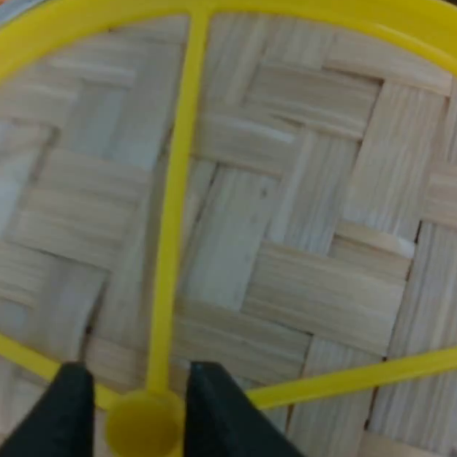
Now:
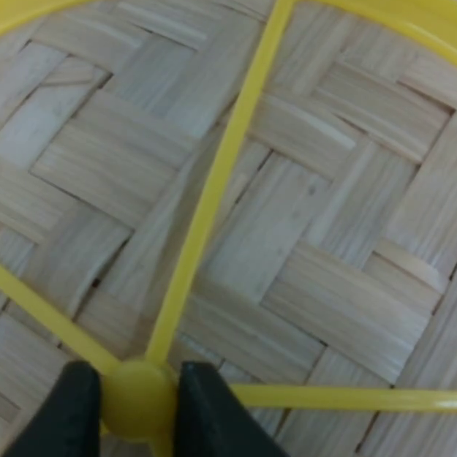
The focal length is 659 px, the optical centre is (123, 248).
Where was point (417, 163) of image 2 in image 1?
[358, 140]
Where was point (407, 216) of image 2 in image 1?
[357, 195]
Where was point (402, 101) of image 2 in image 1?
[337, 85]
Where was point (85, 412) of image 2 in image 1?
on the gripper
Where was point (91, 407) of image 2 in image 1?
on the gripper
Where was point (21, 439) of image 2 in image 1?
on the gripper
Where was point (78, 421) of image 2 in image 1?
on the gripper
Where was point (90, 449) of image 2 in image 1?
on the gripper
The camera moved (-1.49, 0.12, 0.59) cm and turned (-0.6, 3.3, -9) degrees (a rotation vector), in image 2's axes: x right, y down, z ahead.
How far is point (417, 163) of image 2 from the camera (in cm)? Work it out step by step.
In image 1: (358, 140)
Lens distortion: small
With the camera's turn undone = (358, 140) rotated by (0.6, -3.3, 9) degrees = (331, 170)
Shift in x = 331 - 417 = -86 px
Pixels from centre = 331 - 123 = 208 px
Depth = (focal length * move right - pixels from centre * move ahead) / shift = (659 * (-1.49) - 208 * 0.59) / (-86) = (-981.91 - 122.72) / (-86) = -1104.63 / (-86) = 12.8 cm
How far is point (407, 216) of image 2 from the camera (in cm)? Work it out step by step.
In image 1: (357, 195)
Lens distortion: small
With the camera's turn undone = (357, 195) rotated by (0.6, -3.3, 9) degrees = (321, 223)
Shift in x = 321 - 407 = -86 px
Pixels from centre = 321 - 123 = 198 px
Depth = (focal length * move right - pixels from centre * move ahead) / shift = (659 * (-1.49) - 198 * 0.59) / (-86) = (-981.91 - 116.82) / (-86) = -1098.73 / (-86) = 12.8 cm
